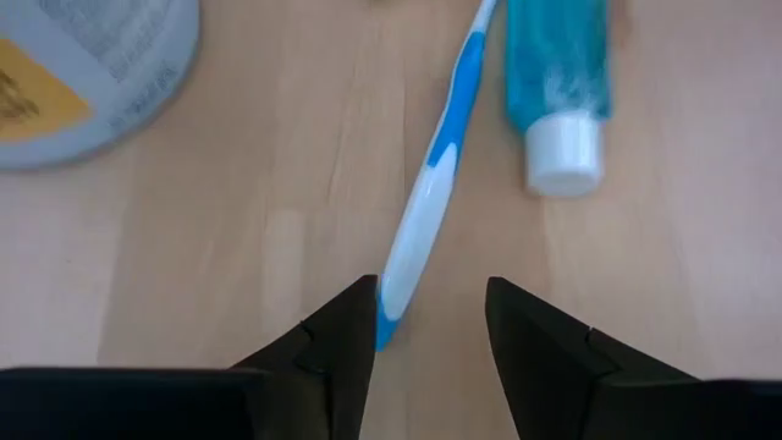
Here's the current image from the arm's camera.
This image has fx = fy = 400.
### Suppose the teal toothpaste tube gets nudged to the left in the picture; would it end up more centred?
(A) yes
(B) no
(A)

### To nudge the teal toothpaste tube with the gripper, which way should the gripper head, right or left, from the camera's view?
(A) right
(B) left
(A)

